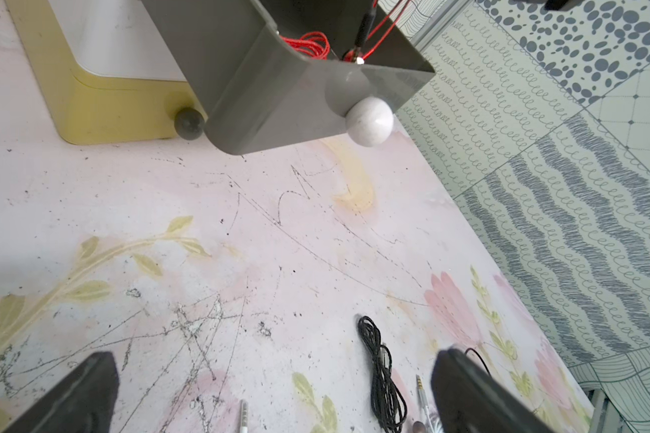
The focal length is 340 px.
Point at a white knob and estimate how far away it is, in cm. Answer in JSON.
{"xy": [369, 119], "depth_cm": 19.7}
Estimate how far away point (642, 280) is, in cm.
56.2
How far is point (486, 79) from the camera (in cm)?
74.2
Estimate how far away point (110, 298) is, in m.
0.23
